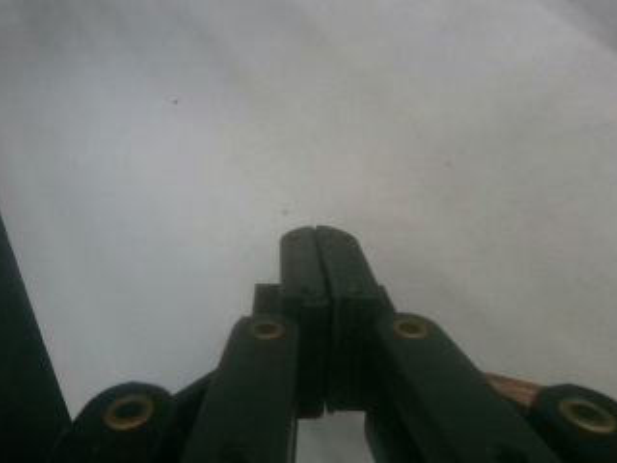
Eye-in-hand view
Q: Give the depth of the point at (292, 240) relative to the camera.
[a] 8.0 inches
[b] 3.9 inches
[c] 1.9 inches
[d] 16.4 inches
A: [b] 3.9 inches
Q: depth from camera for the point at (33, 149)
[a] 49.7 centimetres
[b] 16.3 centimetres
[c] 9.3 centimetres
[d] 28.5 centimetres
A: [b] 16.3 centimetres
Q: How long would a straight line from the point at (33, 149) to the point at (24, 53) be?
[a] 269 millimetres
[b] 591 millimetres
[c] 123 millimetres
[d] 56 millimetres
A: [d] 56 millimetres
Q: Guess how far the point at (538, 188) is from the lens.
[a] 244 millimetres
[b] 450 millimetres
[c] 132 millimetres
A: [c] 132 millimetres
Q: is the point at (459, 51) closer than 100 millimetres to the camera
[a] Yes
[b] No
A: [b] No
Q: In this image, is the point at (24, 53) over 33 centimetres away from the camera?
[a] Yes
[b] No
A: [b] No
